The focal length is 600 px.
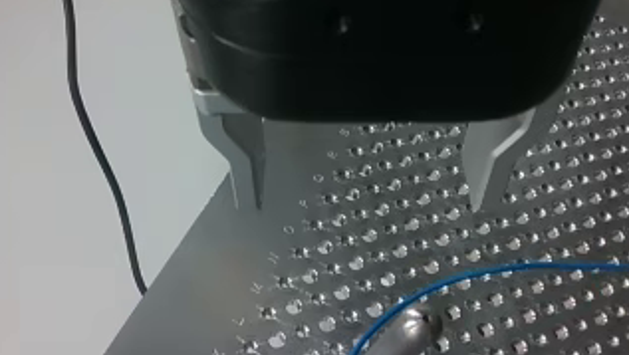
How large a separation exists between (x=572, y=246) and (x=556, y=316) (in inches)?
1.94

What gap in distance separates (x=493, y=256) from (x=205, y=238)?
170 mm

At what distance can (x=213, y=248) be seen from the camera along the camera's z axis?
336 mm

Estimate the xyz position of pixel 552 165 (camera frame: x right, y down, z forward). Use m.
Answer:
(0.159, -0.008, 0.401)

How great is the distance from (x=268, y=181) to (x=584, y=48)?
275 mm

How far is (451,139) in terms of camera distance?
1.311ft

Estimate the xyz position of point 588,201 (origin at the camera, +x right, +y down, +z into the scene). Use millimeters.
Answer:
(179, 16, 393)

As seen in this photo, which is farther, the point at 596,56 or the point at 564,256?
the point at 596,56

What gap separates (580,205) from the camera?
1.285 ft

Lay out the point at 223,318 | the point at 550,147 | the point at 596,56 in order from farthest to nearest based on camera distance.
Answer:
the point at 596,56
the point at 550,147
the point at 223,318

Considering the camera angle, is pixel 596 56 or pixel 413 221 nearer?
pixel 413 221

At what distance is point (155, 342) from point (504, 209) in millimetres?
221

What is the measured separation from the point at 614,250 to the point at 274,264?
21.3 cm

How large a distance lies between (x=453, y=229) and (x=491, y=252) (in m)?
0.027

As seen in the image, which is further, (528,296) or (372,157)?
(372,157)

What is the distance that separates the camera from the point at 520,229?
37.3cm

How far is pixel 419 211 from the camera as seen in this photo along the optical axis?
368mm

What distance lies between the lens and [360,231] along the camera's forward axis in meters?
0.355

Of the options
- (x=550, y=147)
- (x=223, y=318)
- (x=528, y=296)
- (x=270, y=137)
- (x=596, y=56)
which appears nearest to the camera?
(x=223, y=318)

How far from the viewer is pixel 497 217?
37.4 centimetres

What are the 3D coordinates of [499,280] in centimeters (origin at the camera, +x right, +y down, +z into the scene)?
(10.8, 6.0, 35.3)

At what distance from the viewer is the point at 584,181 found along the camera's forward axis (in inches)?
15.84

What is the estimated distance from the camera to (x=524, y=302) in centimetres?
34.9
